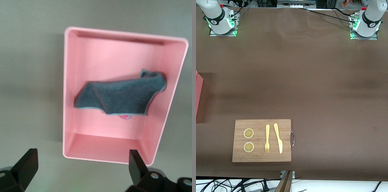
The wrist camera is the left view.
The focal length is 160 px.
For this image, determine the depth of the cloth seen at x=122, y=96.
Close to 42.7 centimetres.
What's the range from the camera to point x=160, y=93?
That's 40.2 centimetres.
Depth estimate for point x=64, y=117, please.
36.7 centimetres.
